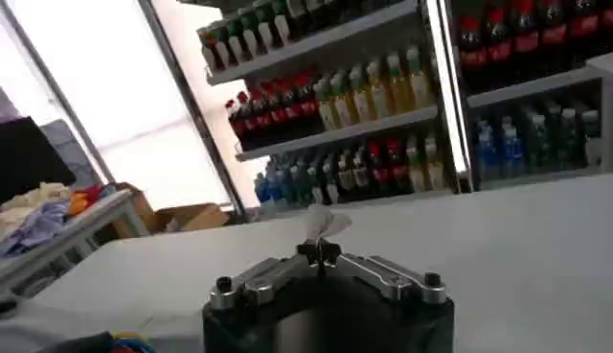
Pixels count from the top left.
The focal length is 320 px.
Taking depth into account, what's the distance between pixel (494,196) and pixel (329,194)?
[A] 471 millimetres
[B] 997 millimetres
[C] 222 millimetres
[B]
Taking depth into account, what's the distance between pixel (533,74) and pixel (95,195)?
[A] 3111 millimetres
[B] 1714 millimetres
[B]
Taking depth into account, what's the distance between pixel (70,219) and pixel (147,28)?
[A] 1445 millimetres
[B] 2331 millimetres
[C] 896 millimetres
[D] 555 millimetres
[A]
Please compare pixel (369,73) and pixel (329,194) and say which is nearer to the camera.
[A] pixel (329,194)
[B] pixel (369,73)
[B]
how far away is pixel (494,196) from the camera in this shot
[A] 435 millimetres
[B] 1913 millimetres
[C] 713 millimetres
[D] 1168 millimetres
[A]
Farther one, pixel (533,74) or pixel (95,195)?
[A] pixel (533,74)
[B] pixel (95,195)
[B]
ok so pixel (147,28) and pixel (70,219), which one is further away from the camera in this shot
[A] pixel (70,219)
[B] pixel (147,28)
[B]
